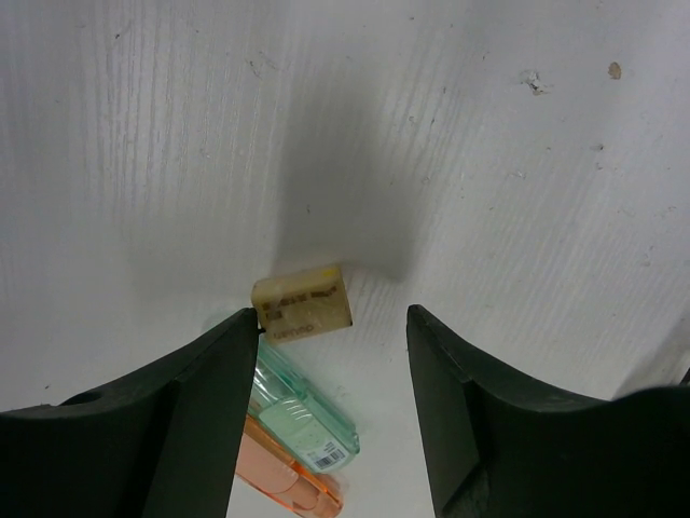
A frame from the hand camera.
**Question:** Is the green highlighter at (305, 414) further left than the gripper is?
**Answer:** Yes

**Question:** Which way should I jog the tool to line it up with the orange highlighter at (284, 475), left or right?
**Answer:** Left

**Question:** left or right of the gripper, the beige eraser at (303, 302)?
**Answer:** Left

